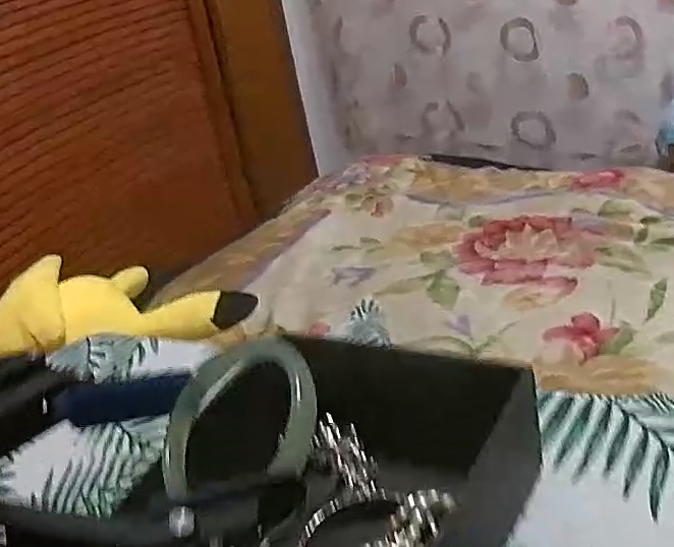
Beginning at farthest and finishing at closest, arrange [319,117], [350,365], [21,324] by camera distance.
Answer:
1. [319,117]
2. [21,324]
3. [350,365]

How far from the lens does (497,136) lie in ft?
6.93

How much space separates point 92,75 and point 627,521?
1.20 meters

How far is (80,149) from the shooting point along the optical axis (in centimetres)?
112.3

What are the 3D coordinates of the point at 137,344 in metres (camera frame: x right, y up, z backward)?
(-0.154, -0.046, -0.466)

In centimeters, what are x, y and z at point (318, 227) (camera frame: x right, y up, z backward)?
(-4.0, 9.5, -128.6)

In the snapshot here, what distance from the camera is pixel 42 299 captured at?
0.75 m

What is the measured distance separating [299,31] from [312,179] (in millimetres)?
613

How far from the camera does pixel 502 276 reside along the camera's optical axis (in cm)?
100.0

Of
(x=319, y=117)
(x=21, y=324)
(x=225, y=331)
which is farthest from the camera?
(x=319, y=117)

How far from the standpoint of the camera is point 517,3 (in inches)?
72.97

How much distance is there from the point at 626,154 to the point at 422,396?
1.91 metres

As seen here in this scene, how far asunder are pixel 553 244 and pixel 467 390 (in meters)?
0.89

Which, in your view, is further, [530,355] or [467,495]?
[530,355]

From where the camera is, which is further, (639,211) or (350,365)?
(639,211)

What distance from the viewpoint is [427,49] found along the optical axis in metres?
2.10

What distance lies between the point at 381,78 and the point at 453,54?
0.30m

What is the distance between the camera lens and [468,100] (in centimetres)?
210.7

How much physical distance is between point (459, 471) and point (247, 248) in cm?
103.4

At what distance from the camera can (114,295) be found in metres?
0.84

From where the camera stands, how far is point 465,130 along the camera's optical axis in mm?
2167

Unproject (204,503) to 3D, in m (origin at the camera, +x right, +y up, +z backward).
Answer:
(-0.039, -0.061, -0.163)

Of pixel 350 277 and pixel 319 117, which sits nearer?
pixel 350 277
